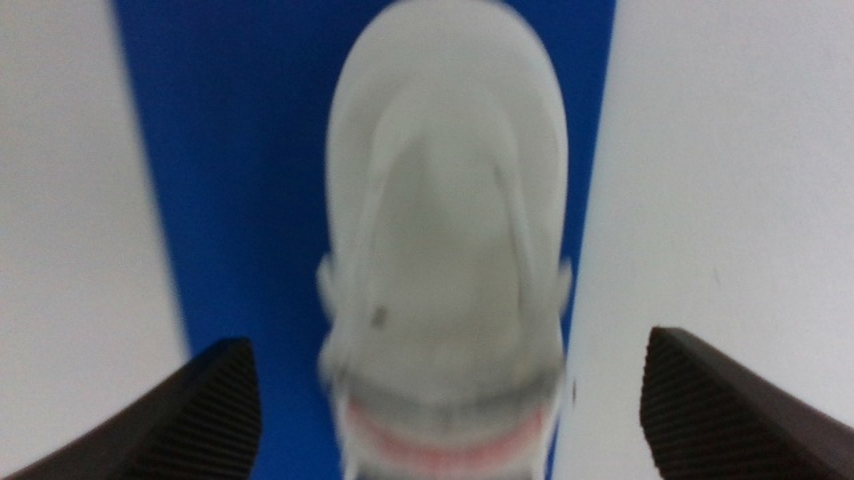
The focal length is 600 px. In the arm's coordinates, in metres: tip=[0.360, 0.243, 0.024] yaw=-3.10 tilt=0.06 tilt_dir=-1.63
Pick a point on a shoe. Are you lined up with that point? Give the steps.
Shoe: at (443, 275)
Going straight down, the gripper lands at: (450, 354)
Gap right in the picture ≈ -0.002 m
Gap up in the picture ≈ 0.019 m
Picture right, in the arm's axes = (cos(yaw), sin(yaw)) = (cos(-3.10), sin(-3.10)) = (-0.999, -0.042)
Picture up, in the arm's axes = (-sin(yaw), cos(yaw)) = (0.042, -0.999)
Move = gap right * picture right + gap up * picture up = -0.002 * (-0.999, -0.042) + 0.019 * (0.042, -0.999) = (0.003, -0.019) m
New position = tip + move = (0.360, 0.243) + (0.003, -0.019) = (0.363, 0.224) m
Length of the move = sqrt(0.003^2 + (-0.019)^2) = 0.019 m
Lined up (within 0.02 m)? 0.019 < 0.02, so yes
